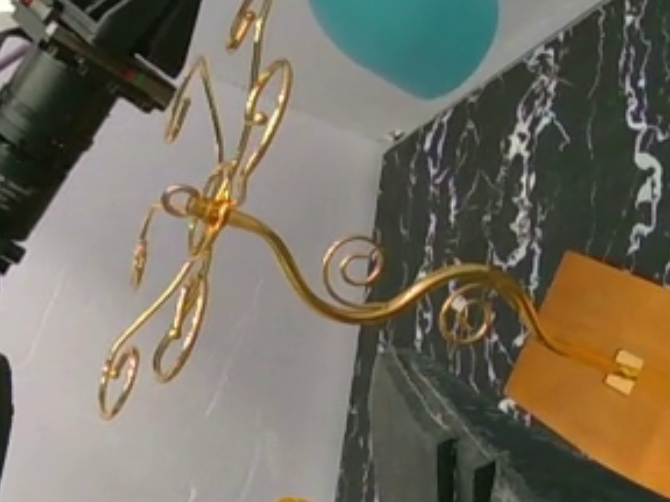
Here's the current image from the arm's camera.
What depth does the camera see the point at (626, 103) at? 731 millimeters.
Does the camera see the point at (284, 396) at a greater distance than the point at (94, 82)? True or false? True.
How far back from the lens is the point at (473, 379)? 785 millimeters.
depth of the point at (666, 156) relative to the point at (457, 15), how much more 165 millimeters.
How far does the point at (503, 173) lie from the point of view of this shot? 847 millimeters.
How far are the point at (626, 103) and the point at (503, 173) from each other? 143 millimeters.
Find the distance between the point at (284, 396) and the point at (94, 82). 545 millimeters.
